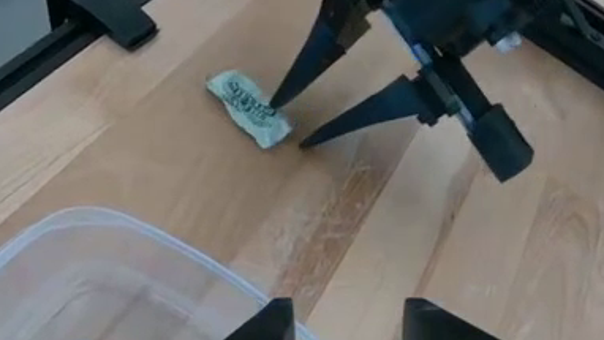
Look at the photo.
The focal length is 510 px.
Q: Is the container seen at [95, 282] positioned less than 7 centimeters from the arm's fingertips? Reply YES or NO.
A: NO.
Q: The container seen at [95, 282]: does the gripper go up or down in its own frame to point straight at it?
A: Down.
